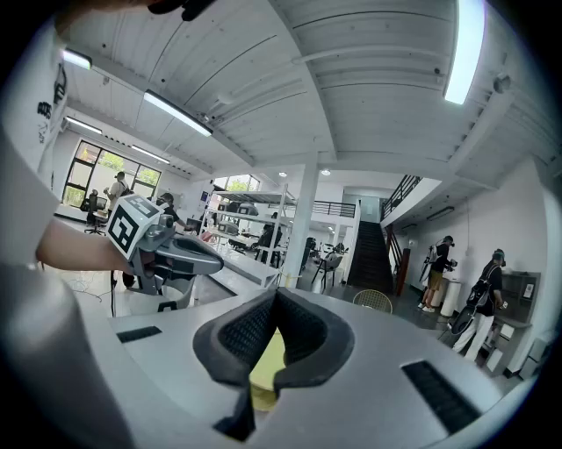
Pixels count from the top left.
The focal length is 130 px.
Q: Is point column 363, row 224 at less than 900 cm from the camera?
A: yes
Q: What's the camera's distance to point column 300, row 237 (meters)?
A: 2.08 m
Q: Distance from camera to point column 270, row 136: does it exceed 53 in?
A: yes
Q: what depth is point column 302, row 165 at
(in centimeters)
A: 237 cm
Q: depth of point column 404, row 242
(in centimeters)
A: 441 cm
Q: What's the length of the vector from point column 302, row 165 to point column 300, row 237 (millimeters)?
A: 1340 mm
